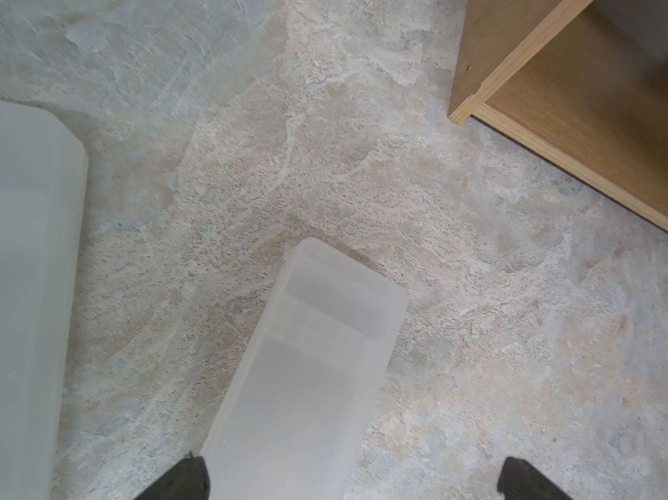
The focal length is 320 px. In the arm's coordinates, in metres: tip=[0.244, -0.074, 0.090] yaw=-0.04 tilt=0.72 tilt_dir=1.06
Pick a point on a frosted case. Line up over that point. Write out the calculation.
Frosted case: at (307, 385)
Where the gripper would land: (311, 418)
Offset right in the image ≈ -0.003 m
Offset up in the image ≈ 0.013 m
Image right, in the arm's axes = (cos(yaw), sin(yaw)) = (cos(-0.04), sin(-0.04)) = (0.999, -0.040)
Image up, in the arm's axes = (-sin(yaw), cos(yaw)) = (0.040, 0.999)
Move = offset right × image right + offset up × image up = -0.003 × (0.999, -0.040) + 0.013 × (0.040, 0.999) = (-0.002, 0.013) m
New position = tip + move = (0.244, -0.074) + (-0.002, 0.013) = (0.242, -0.061) m
Distance to move = √((-0.002)² + 0.013²) = 0.013 m
Lined up to begin with (within 0.02 m)? 0.013 < 0.02, so yes
